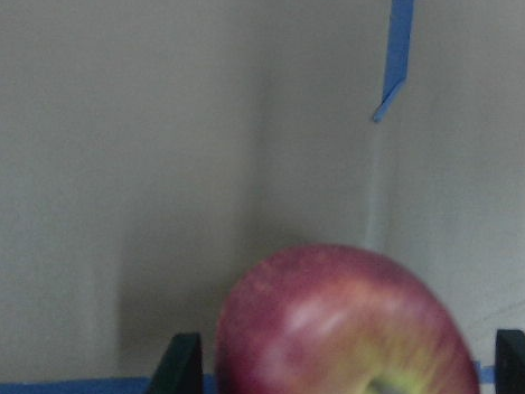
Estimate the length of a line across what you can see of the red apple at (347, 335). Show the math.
Actual span ≈ 8.1 cm
Endpoints: (217, 335), (460, 335)
Span in pixels = 460 - 217 = 243 px
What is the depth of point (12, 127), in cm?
16.8
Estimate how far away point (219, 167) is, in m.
0.190
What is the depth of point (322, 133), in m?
0.204
